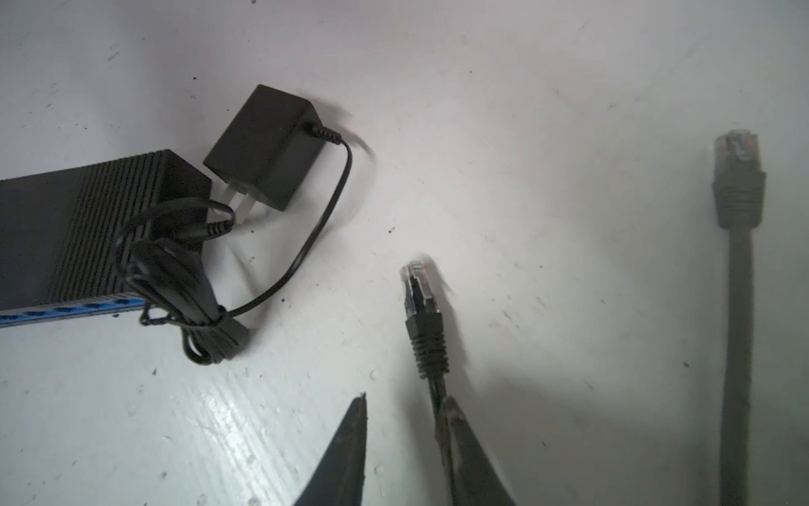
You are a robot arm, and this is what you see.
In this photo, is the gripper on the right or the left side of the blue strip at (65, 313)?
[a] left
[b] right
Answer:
[b]
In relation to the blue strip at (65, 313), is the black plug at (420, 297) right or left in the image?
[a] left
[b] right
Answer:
[b]
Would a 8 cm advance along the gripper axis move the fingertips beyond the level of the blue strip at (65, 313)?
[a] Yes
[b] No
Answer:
[a]
